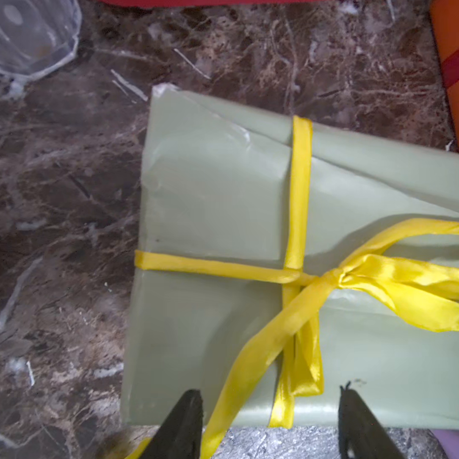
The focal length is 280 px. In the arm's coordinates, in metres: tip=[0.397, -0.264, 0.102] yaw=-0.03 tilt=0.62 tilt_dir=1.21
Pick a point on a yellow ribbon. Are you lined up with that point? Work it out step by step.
Yellow ribbon: pixel (423, 290)
Going straight down, the gripper lands at: (255, 380)
Error right in the image: about 0.074 m
Error up in the image: about 0.034 m
Image right, in the arm's axes = (cos(yaw), sin(yaw)) = (cos(-0.03), sin(-0.03)) = (1.000, -0.030)
Image up, in the arm's axes = (-sin(yaw), cos(yaw)) = (0.030, 1.000)
Move = error right * image right + error up * image up = 0.074 * (1.000, -0.030) + 0.034 * (0.030, 1.000) = (0.075, 0.032) m
Goal = tip + move = (0.397, -0.264) + (0.075, 0.032) = (0.472, -0.232) m
Distance to move = sqrt(0.075^2 + 0.032^2) = 0.082 m
Lined up (within 0.02 m)? 0.082 >= 0.02, so no
